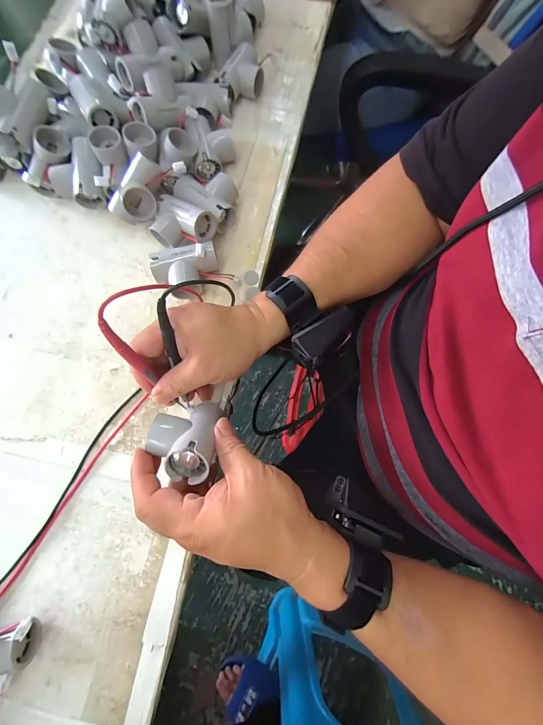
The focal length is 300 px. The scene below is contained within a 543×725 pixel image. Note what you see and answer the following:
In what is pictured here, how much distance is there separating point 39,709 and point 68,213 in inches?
19.91

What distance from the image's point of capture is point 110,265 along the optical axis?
1.189 ft

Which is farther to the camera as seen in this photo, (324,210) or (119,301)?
(324,210)

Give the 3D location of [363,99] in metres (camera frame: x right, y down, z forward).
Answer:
(0.194, -0.554, 0.605)

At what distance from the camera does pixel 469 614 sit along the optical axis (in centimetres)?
22.6

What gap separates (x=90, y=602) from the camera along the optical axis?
283 mm

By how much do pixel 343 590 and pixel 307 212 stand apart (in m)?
1.141

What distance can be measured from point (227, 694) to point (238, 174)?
3.616 ft

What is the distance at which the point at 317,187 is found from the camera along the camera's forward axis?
1090 millimetres

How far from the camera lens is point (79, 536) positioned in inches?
11.68

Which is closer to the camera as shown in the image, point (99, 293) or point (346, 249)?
point (346, 249)

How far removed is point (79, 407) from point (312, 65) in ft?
1.894

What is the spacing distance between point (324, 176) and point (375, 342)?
42.75 inches

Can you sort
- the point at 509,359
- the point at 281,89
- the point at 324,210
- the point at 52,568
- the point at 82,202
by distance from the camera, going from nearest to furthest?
the point at 509,359
the point at 52,568
the point at 82,202
the point at 281,89
the point at 324,210

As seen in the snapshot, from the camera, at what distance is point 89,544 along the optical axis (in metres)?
0.295

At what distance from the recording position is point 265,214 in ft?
1.238

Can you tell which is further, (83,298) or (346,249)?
(83,298)

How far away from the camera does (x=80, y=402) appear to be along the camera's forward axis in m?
0.325

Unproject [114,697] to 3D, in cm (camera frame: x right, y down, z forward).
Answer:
(-13.5, 28.7, 26.6)

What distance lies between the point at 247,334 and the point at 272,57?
446 mm

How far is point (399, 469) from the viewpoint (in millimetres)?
280

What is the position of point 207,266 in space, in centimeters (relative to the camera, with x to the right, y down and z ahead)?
(-7.4, -11.3, 34.3)

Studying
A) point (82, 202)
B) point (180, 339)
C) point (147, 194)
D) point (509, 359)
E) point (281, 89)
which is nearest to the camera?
point (509, 359)
